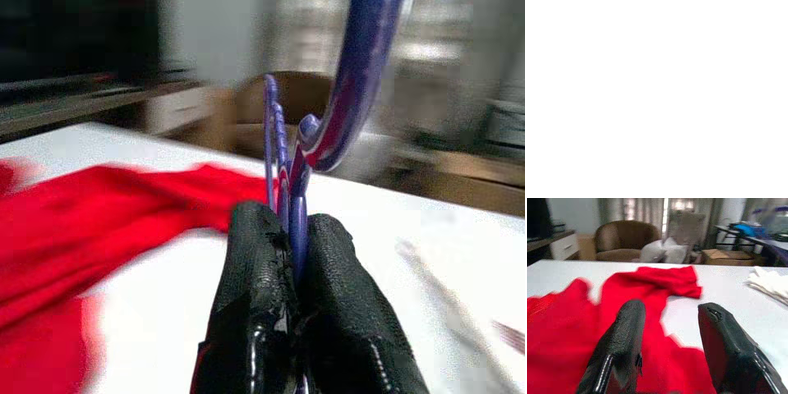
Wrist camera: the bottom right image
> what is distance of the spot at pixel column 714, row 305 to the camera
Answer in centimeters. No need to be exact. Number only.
9
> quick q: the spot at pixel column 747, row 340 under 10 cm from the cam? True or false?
true
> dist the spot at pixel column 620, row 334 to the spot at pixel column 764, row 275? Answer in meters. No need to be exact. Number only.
0.66
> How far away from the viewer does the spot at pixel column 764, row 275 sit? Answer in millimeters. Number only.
589
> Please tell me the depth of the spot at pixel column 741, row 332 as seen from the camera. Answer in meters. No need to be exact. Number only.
0.07
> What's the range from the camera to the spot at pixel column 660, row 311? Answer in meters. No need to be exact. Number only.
0.37
